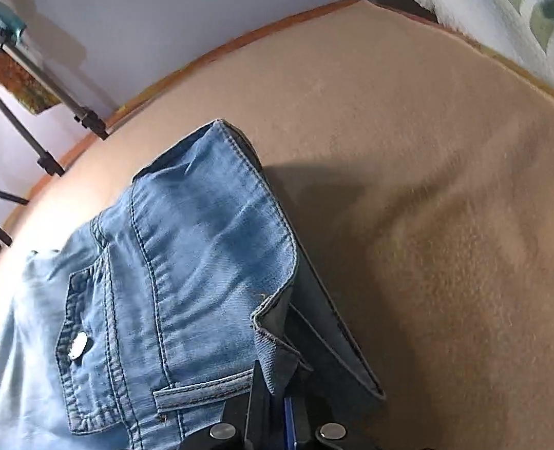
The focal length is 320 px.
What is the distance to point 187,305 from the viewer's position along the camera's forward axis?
14.4 centimetres

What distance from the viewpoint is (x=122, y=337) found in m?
0.146

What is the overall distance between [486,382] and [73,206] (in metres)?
0.454

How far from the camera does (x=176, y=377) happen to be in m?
0.126

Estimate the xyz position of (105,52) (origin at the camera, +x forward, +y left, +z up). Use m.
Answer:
(0.402, 0.264, 0.292)

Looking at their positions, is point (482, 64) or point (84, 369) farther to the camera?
point (482, 64)

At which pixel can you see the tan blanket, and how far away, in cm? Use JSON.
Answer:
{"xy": [498, 238], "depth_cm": 14.7}

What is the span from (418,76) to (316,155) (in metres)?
0.138

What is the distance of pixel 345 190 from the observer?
20.5cm

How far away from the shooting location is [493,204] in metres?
0.160

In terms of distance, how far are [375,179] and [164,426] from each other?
0.188m

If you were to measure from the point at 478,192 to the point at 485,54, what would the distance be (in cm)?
21.4

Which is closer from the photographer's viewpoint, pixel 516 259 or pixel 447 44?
pixel 516 259

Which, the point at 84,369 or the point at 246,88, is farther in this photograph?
the point at 246,88

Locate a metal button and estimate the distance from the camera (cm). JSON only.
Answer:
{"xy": [78, 345], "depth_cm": 15.7}

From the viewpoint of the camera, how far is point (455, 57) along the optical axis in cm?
25.9

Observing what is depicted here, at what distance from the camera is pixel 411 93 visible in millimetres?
243

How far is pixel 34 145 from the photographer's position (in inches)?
14.86

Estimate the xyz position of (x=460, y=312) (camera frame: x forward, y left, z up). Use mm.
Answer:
(131, -89, -38)
